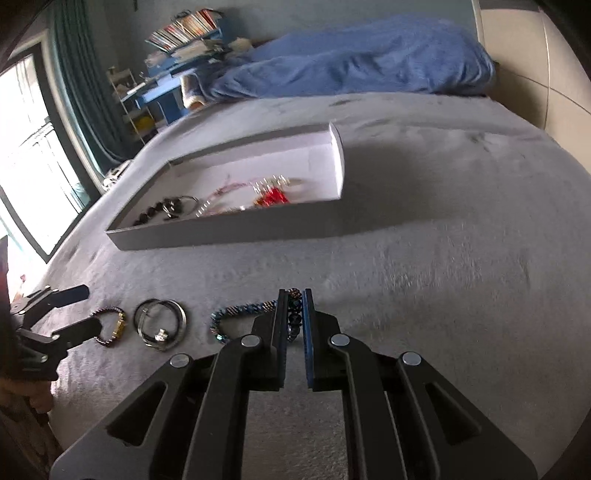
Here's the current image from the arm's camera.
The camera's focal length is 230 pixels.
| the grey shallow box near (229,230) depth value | 0.192 m |
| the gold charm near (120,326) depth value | 0.155 m |
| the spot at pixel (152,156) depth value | 0.533 m |
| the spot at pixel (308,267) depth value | 0.168 m |
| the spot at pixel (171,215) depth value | 0.253 m |
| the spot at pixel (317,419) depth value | 0.093 m |
